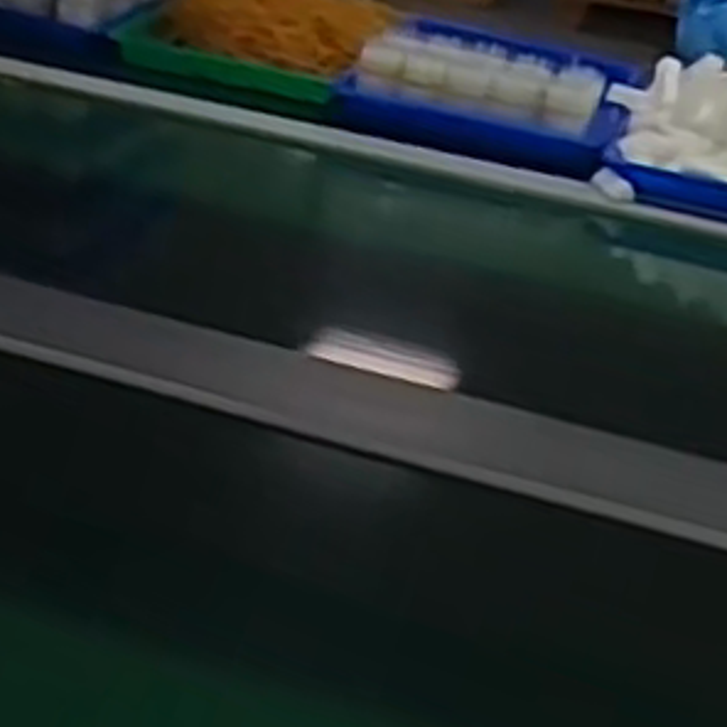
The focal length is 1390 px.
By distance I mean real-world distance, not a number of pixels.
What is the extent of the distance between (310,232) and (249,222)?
85mm

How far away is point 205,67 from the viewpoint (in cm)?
135.8

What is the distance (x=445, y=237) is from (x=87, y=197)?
1.442ft

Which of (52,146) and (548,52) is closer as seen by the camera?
(548,52)

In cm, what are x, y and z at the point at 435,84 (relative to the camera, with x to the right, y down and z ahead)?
(6.1, -24.3, 128.4)

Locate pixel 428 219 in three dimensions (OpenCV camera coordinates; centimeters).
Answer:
(6.4, -14.5, 147.2)

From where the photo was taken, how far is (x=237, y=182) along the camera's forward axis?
1.725 meters

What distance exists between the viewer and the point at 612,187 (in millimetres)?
1197

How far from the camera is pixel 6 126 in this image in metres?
1.507

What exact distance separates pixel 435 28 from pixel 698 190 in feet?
1.119

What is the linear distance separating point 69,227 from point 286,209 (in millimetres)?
281

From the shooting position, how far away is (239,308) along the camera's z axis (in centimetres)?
184.0

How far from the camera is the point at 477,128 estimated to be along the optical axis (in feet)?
4.216

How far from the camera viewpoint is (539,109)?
4.165 ft

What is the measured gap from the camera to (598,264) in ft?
4.576

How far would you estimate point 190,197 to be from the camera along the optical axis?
170.6 cm

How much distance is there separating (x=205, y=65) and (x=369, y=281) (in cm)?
54.2

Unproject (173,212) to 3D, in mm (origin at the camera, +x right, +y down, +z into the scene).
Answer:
(-233, -182, 1712)

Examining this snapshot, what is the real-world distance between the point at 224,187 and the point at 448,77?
20.01 inches
